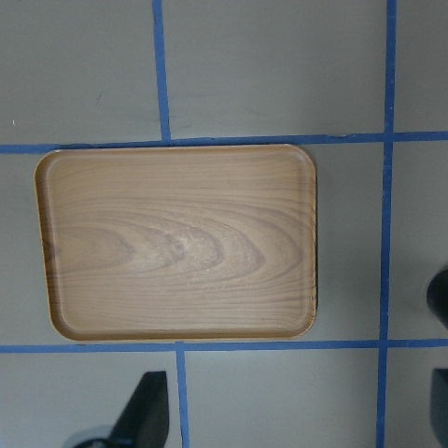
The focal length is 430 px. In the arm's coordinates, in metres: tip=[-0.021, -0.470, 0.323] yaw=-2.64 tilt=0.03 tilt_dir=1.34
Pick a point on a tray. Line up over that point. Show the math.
Tray: pixel (172, 243)
Spot straight below the gripper: (281, 237)
Error right in the picture ≈ -0.125 m
Error up in the picture ≈ -0.005 m
Picture right, in the arm's axes = (cos(yaw), sin(yaw)) = (cos(-2.64), sin(-2.64)) = (-0.877, -0.481)
Picture up, in the arm's axes = (-sin(yaw), cos(yaw)) = (0.481, -0.877)
Move = error right × picture right + error up × picture up = -0.125 × (-0.877, -0.481) + (-0.005) × (0.481, -0.877) = (0.107, 0.065) m
New position = tip + move = (-0.021, -0.470) + (0.107, 0.065) = (0.086, -0.405) m
Length of the move = √(0.107² + 0.065²) = 0.125 m
Lined up before the move (within 0.02 m)? 0.125 ≥ 0.02, so no
